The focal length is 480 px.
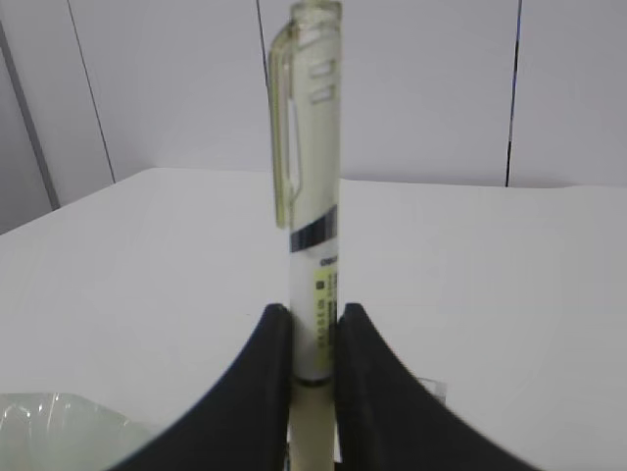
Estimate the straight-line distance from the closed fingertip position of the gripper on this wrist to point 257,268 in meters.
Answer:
0.45

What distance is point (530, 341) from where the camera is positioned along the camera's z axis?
39.9cm

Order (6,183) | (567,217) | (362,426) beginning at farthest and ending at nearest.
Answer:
(6,183) → (567,217) → (362,426)

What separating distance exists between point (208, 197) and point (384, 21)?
1.296 ft

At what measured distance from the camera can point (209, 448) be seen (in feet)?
0.21

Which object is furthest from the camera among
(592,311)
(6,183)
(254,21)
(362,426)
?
(6,183)

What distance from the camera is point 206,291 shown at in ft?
1.71

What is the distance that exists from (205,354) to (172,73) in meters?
0.64

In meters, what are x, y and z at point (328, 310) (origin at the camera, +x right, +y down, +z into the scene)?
(0.003, 0.021, 0.110)

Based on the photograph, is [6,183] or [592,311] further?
[6,183]

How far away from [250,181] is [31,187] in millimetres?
592

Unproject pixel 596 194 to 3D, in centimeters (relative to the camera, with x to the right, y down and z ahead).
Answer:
(38.7, -3.0, 66.7)

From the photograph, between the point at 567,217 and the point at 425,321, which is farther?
the point at 567,217

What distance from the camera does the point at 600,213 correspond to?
613 mm

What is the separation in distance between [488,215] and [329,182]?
0.58 m

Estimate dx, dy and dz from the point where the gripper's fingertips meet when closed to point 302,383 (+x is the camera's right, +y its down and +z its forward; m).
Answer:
(-0.002, 0.013, -0.009)

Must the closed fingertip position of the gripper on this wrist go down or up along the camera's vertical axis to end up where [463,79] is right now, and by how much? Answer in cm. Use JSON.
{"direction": "up", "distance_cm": 22.7}

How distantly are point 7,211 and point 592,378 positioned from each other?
1.15 metres

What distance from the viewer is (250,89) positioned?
2.815 ft

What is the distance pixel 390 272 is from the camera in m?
0.53

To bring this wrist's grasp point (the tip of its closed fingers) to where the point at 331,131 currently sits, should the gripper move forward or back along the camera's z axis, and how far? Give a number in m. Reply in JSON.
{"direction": "back", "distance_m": 0.019}

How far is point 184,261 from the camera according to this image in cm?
59.6

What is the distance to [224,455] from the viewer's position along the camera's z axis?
62mm

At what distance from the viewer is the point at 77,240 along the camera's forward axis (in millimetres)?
685

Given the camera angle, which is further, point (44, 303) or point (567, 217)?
point (567, 217)

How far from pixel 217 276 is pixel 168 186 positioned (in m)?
0.39

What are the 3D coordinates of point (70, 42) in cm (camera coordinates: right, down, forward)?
(-48.6, -34.5, 96.1)
